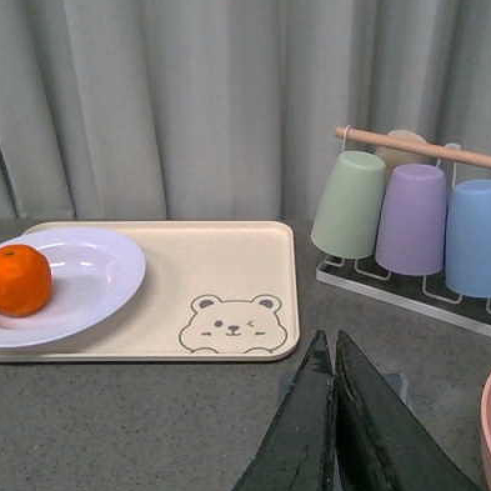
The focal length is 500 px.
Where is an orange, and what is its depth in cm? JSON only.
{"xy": [14, 274], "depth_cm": 52.9}
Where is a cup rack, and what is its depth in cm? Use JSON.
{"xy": [489, 317], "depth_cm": 55.6}
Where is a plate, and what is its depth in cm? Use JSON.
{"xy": [96, 262], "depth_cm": 64.7}
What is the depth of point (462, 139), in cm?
71.8
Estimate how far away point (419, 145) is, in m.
0.547
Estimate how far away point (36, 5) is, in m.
0.625
